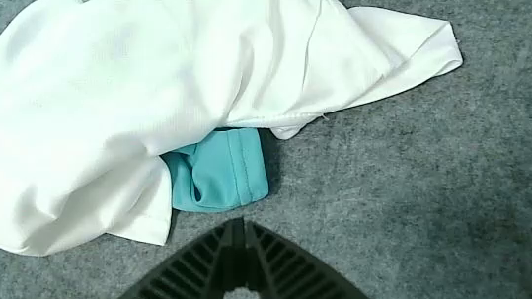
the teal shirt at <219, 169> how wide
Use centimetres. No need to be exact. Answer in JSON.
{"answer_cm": 6}
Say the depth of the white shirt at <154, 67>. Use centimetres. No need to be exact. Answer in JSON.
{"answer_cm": 25}
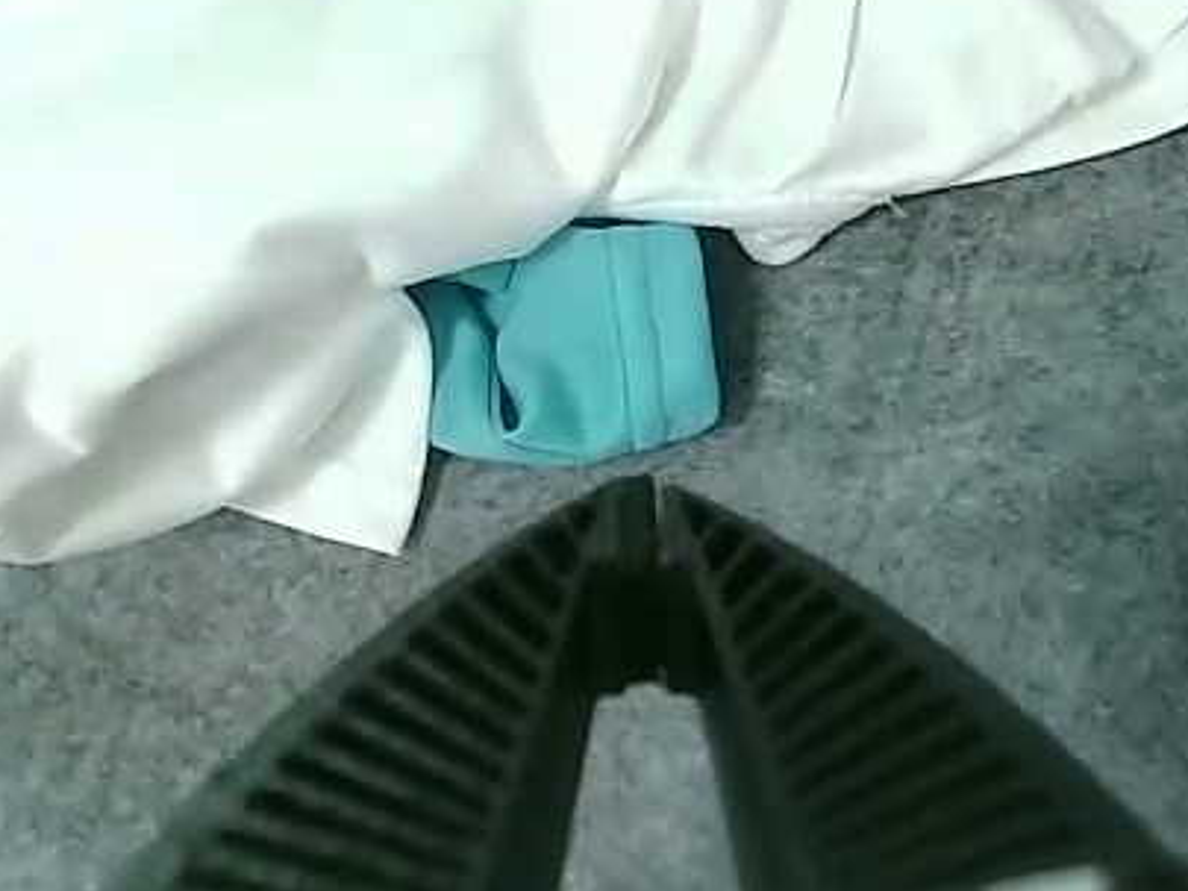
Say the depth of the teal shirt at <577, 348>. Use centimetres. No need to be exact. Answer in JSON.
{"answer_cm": 26}
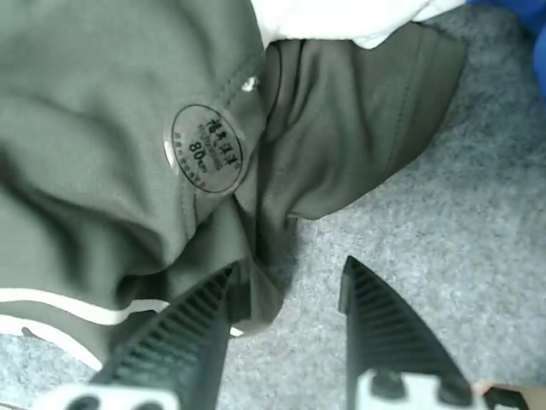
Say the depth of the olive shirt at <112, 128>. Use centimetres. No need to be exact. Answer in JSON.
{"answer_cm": 12}
